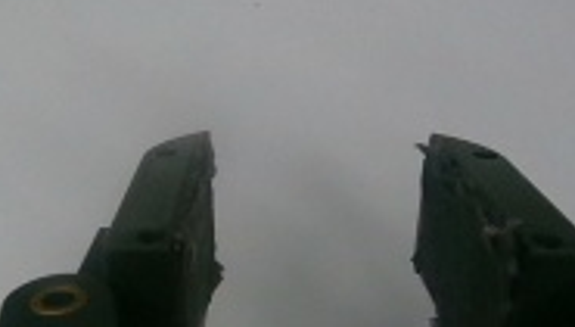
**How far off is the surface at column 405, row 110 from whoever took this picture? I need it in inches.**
About 7.7 in.

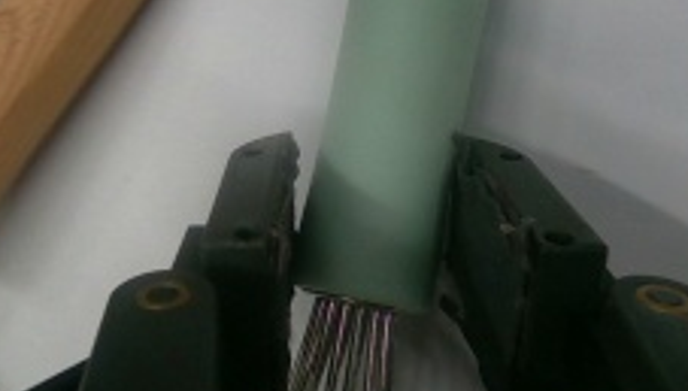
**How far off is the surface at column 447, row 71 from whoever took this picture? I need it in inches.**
About 3.6 in.

